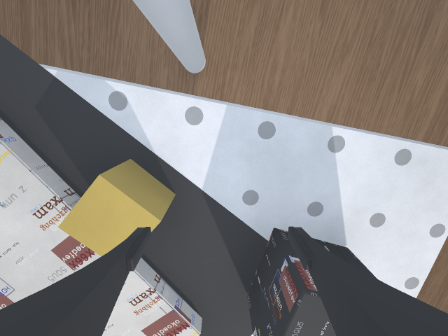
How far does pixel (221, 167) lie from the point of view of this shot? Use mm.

I'd estimate 161 mm.

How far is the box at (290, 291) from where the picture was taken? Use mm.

About 123 mm.

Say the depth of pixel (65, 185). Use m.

Roughly 0.160 m.

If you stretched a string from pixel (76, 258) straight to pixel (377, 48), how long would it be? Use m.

approx 1.133 m

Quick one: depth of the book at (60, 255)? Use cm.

16.0 cm, roughly.

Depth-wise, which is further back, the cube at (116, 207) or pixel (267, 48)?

The more distant is pixel (267, 48).

